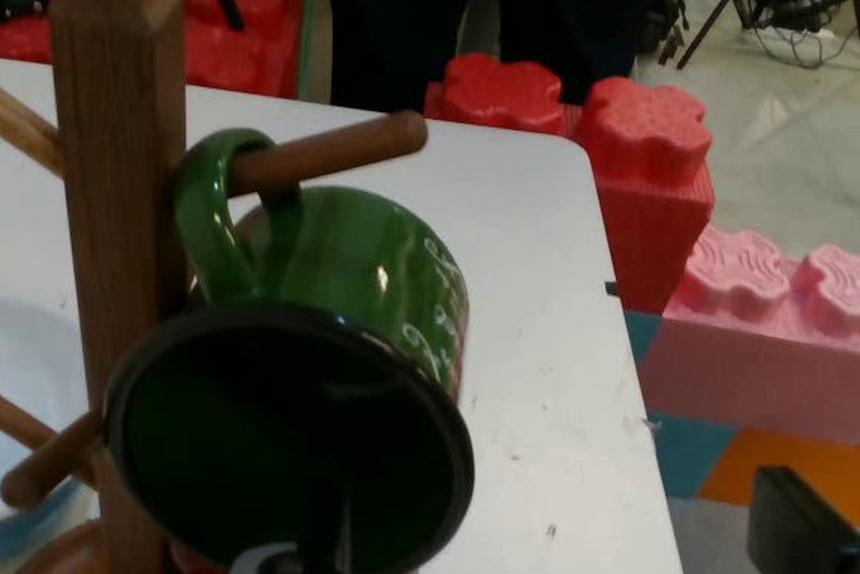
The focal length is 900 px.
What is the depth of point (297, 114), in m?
0.770
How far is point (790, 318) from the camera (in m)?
1.052
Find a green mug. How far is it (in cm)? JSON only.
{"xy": [298, 393], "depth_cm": 27.6}
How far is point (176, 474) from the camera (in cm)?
24.6
